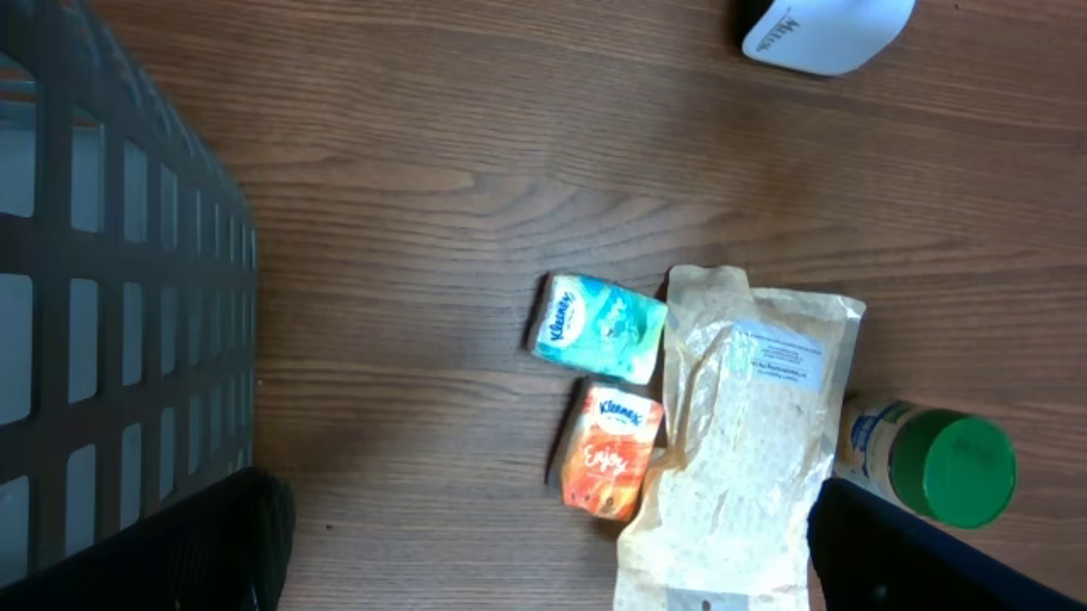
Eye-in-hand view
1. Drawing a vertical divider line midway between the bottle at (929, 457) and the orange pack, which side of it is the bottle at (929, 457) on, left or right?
right
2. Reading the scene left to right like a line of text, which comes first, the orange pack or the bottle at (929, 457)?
the orange pack
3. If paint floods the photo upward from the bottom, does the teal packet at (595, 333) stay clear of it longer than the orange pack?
yes
